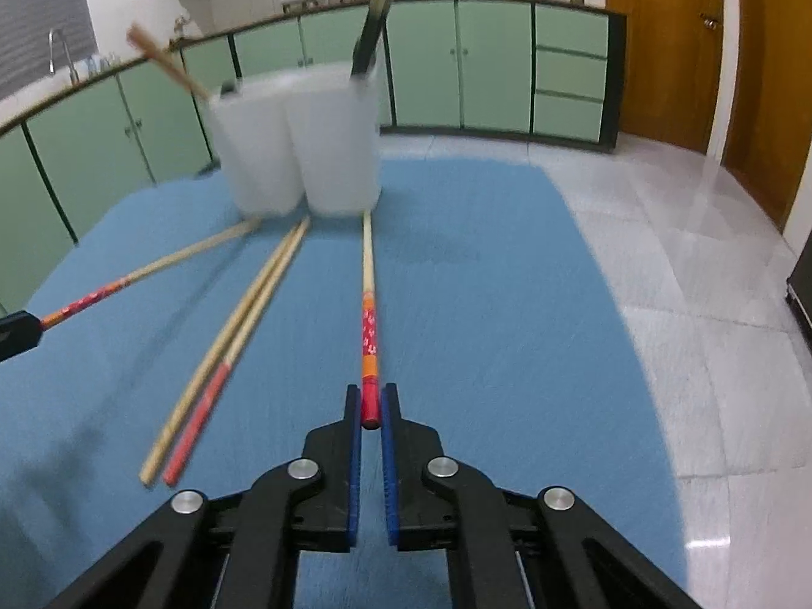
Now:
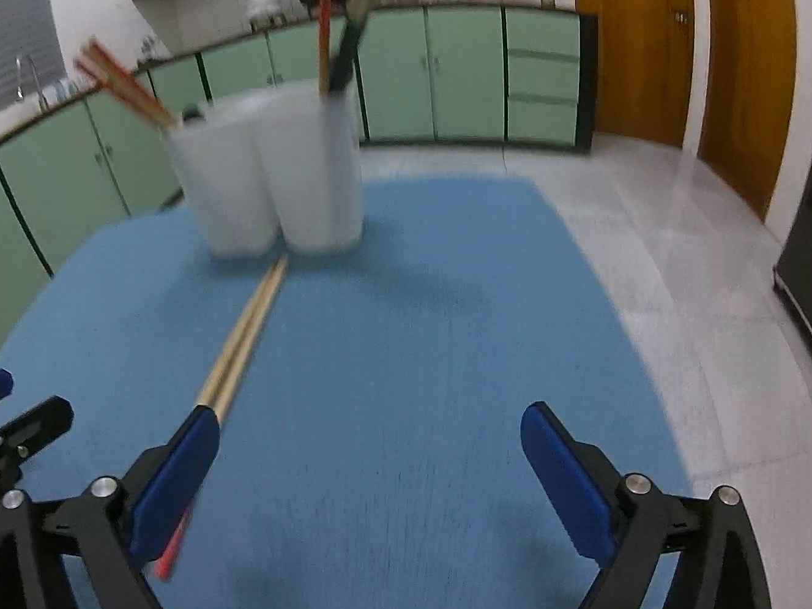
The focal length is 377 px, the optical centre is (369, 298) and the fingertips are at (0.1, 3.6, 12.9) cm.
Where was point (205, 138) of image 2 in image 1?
[241, 110]
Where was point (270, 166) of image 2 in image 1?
[299, 137]
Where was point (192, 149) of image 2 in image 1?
[228, 119]
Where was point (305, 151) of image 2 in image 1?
[330, 124]
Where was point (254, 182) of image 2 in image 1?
[283, 150]
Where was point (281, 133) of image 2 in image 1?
[311, 109]
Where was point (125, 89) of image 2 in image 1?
[169, 62]
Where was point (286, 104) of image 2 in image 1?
[317, 83]
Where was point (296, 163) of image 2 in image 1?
[323, 136]
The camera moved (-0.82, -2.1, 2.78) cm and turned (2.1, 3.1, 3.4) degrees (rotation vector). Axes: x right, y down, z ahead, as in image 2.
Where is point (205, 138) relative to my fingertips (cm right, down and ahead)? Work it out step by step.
Match in image 1: (241, 110)
Lens distortion: too large to triangulate
Depth ≈ 23.4 cm
Right of the camera ≈ -11.7 cm
Down from the camera ≈ -11.5 cm
Offset = (right, down, depth) − fingertips = (-11.7, -11.5, 23.4) − (0.1, 3.6, 12.9) = (-11.8, -15.1, 10.5) cm
If I closed now, would that point be between the fingertips? no
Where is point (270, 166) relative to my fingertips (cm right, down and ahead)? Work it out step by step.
Match in image 1: (299, 137)
Lens distortion: too large to triangulate
Depth ≈ 25.5 cm
Right of the camera ≈ -7.2 cm
Down from the camera ≈ -9.6 cm
Offset = (right, down, depth) − fingertips = (-7.2, -9.6, 25.5) − (0.1, 3.6, 12.9) = (-7.3, -13.2, 12.6) cm
If I closed now, would that point be between the fingertips? no
